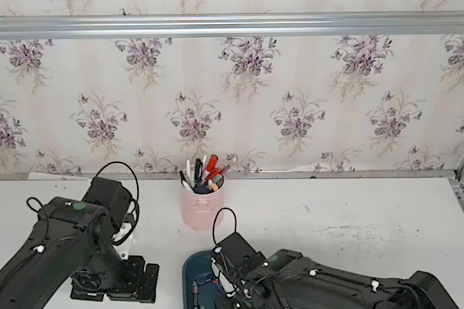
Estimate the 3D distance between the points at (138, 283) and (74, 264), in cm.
18.1
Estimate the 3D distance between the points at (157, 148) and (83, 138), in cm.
17.0
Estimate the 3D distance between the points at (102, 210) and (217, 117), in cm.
57.6
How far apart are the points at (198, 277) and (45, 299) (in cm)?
49.4
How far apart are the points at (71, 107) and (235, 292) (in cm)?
57.3
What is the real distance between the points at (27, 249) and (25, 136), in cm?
68.3
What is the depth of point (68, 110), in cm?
113.6
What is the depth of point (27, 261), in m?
0.557
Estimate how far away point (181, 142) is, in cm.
120.8
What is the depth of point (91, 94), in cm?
110.6
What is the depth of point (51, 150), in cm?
121.5
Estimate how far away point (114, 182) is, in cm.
73.3
